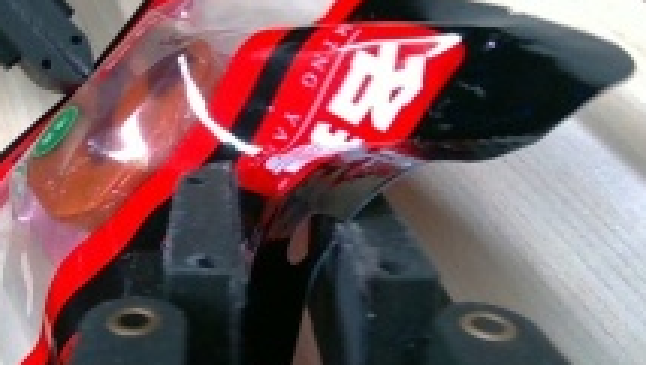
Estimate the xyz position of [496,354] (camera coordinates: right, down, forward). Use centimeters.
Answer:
(1.6, 1.6, 6.7)

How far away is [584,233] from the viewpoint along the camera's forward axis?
145 millimetres

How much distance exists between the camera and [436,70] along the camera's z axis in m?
0.09

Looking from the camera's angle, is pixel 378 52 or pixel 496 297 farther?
pixel 496 297

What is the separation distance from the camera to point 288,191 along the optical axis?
89 millimetres

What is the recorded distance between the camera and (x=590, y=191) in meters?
0.15

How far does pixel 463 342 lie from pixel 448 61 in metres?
0.04

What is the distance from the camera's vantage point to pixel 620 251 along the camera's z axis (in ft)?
0.47

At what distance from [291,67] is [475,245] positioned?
0.246 ft

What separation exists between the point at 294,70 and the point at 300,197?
0.02 m

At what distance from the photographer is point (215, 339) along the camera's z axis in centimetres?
7.1

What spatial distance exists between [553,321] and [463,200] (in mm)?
31

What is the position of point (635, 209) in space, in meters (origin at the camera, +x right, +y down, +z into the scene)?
(0.062, 0.005, 0.145)

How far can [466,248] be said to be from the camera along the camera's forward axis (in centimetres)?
14.9

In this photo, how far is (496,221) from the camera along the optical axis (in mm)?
150

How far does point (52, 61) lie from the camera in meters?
0.18

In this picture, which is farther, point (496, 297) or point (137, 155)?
point (496, 297)

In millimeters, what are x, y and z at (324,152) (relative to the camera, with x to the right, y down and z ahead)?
(0, -4, 88)

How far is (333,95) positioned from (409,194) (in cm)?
7.3
